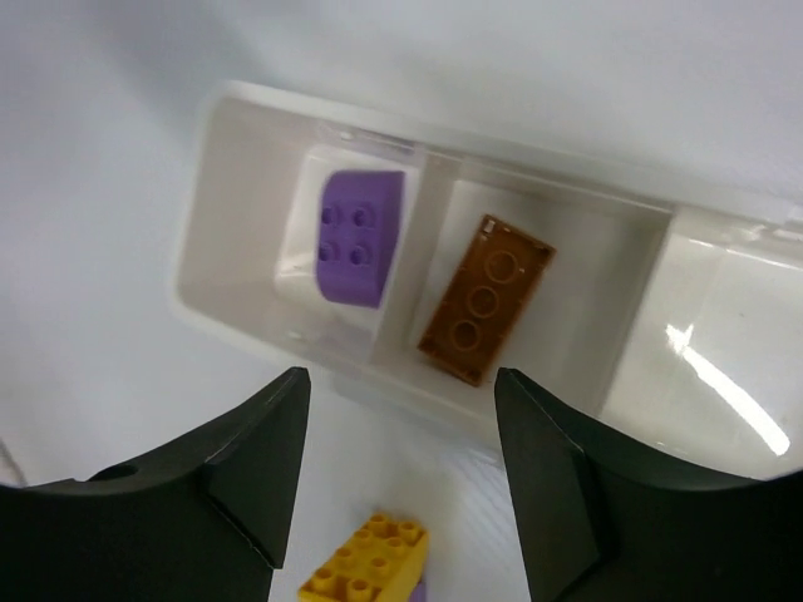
If you rotated the image a full 360 degrees, which side of the purple brick at column 355, row 235 would the brown-orange brick at column 487, row 297 be on, left or right?
right

If you tore the picture into two strips with a vertical tear separating the purple brick at column 355, row 235 from the brown-orange brick at column 487, row 297, which strip would the brown-orange brick at column 487, row 297 be on, the left or right strip?
right

